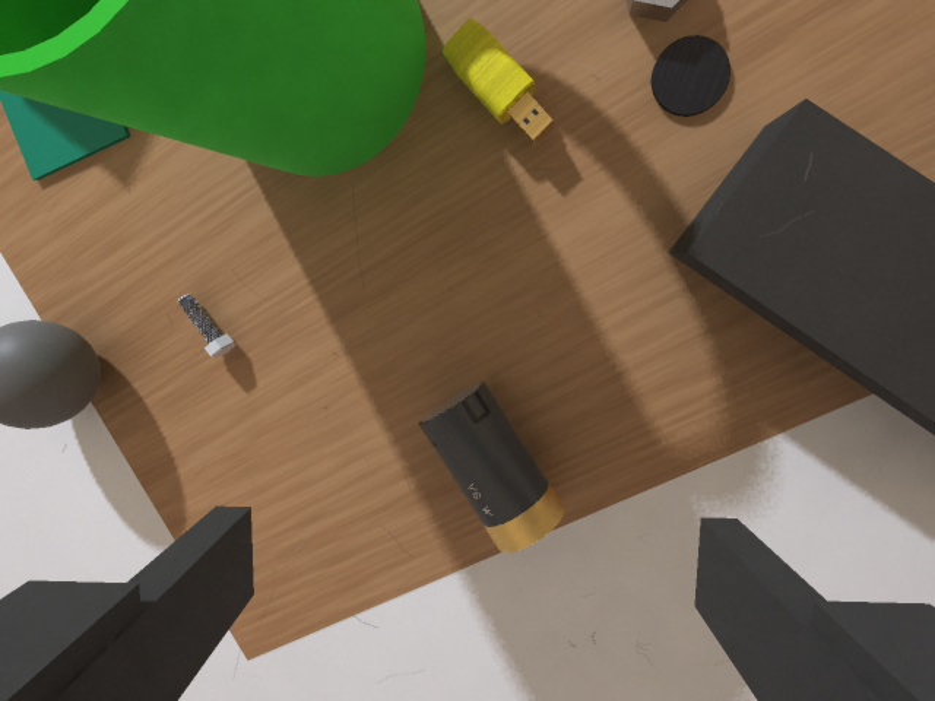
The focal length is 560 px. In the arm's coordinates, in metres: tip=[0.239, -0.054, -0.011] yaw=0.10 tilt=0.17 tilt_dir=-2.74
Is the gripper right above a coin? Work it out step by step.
Coin: at (690, 75)
Spot straight below the gripper: (493, 495)
Offset right in the image ≈ 0.053 m
Offset up in the image ≈ 0.126 m
Image right, in the arm's axes = (cos(yaw), sin(yaw)) = (cos(0.10), sin(0.10)) = (0.995, 0.100)
Image up, in the arm's axes = (-sin(yaw), cos(yaw)) = (-0.100, 0.995)
Move = offset right × image right + offset up × image up = 0.053 × (0.995, 0.100) + 0.126 × (-0.100, 0.995) = (0.040, 0.131) m
New position = tip + move = (0.239, -0.054) + (0.040, 0.131) = (0.279, 0.077) m
Distance to move = √(0.040² + 0.131²) = 0.137 m
Lined up (within 0.02 m)? 0.137 ≥ 0.02, so no
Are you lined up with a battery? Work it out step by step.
Battery: at (493, 468)
Spot straight below the gripper: (493, 495)
Offset right in the image ≈ -0.001 m
Offset up in the image ≈ 0.008 m
Image right, in the arm's axes = (cos(yaw), sin(yaw)) = (cos(0.10), sin(0.10)) = (0.995, 0.100)
Image up, in the arm's axes = (-sin(yaw), cos(yaw)) = (-0.100, 0.995)
Move = offset right × image right + offset up × image up = -0.001 × (0.995, 0.100) + 0.008 × (-0.100, 0.995) = (-0.002, 0.008) m
New position = tip + move = (0.239, -0.054) + (-0.002, 0.008) = (0.237, -0.046) m
Distance to move = √((-0.002)² + 0.008²) = 0.008 m
Lined up (within 0.02 m)? 0.008 < 0.02, so yes
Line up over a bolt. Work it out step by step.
Bolt: at (206, 327)
Spot straight below the gripper: (493, 495)
Offset right in the image ≈ -0.110 m
Offset up in the image ≈ 0.046 m
Image right, in the arm's axes = (cos(yaw), sin(yaw)) = (cos(0.10), sin(0.10)) = (0.995, 0.100)
Image up, in the arm's axes = (-sin(yaw), cos(yaw)) = (-0.100, 0.995)
Move = offset right × image right + offset up × image up = -0.110 × (0.995, 0.100) + 0.046 × (-0.100, 0.995) = (-0.114, 0.035) m
New position = tip + move = (0.239, -0.054) + (-0.114, 0.035) = (0.125, -0.019) m
Distance to move = √((-0.114)² + 0.035²) = 0.119 m
Lined up before the move (within 0.02 m)? 0.119 ≥ 0.02, so no
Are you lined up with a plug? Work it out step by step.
Plug: at (495, 79)
Spot straight below the gripper: (493, 495)
Offset right in the image ≈ -0.004 m
Offset up in the image ≈ 0.125 m
Image right, in the arm's axes = (cos(yaw), sin(yaw)) = (cos(0.10), sin(0.10)) = (0.995, 0.100)
Image up, in the arm's axes = (-sin(yaw), cos(yaw)) = (-0.100, 0.995)
Move = offset right × image right + offset up × image up = -0.004 × (0.995, 0.100) + 0.125 × (-0.100, 0.995) = (-0.016, 0.124) m
New position = tip + move = (0.239, -0.054) + (-0.016, 0.124) = (0.223, 0.070) m
Distance to move = √((-0.016)² + 0.124²) = 0.125 m
Lined up (within 0.02 m)? 0.125 ≥ 0.02, so no
